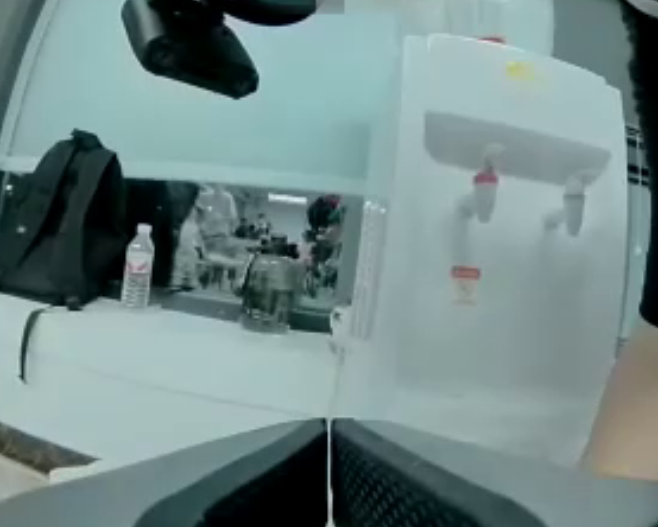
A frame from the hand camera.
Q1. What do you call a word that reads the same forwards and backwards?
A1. It is called a palindrome.

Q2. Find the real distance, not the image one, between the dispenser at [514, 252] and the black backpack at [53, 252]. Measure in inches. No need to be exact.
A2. 41 inches

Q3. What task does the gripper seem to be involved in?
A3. Possibly getting water

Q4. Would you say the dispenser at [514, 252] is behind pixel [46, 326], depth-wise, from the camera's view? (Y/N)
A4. N

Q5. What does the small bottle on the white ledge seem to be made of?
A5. It seems to be made of clear plastic.

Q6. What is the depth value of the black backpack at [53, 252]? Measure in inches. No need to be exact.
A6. 32 inches

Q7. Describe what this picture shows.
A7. A gripper's jaws point toward a white surface holding a black bag, a clear bottle and a see-through pitcher, with a white machine with two taps on the right.

